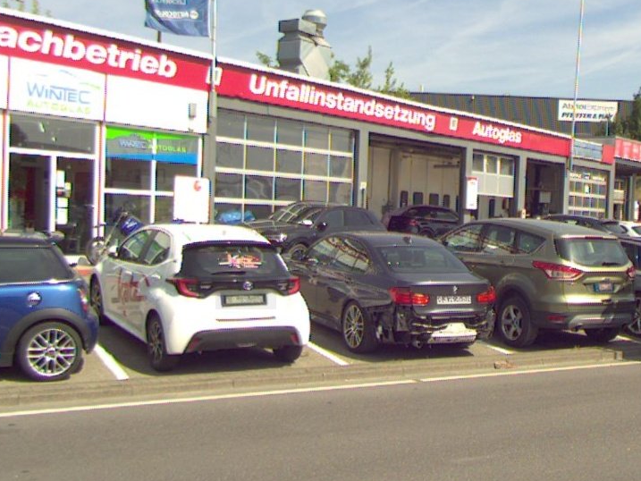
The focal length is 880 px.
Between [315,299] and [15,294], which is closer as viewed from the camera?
[15,294]

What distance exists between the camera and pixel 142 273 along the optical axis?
10316 millimetres

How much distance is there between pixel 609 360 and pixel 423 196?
27038 mm

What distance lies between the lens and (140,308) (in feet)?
33.4

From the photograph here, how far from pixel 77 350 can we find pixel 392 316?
3.61 m

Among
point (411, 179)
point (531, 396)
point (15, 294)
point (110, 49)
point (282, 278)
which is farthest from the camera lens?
point (411, 179)

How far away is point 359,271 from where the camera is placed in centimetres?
1128

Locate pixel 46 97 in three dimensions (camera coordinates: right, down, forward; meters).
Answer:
(-5.19, -2.63, 17.54)

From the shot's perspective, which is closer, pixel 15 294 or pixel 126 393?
pixel 126 393

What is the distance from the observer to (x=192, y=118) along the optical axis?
2025cm

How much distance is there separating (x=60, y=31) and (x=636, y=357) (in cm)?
1245

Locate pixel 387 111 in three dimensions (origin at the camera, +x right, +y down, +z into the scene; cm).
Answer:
(201, -364, 2572)

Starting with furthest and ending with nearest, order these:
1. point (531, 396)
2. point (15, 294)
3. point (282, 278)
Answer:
point (282, 278)
point (15, 294)
point (531, 396)

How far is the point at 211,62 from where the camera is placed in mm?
20611

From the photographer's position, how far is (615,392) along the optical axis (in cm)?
829

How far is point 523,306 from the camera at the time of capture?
11.9 m

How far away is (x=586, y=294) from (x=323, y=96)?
13.2 meters

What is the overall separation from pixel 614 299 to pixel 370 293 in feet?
11.8

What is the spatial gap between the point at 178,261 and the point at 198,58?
11436 millimetres

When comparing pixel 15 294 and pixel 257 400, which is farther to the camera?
pixel 15 294

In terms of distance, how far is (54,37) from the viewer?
57.7ft

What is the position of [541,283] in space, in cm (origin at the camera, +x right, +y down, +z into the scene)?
(298, 56, 1160)

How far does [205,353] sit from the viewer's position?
10.6 m
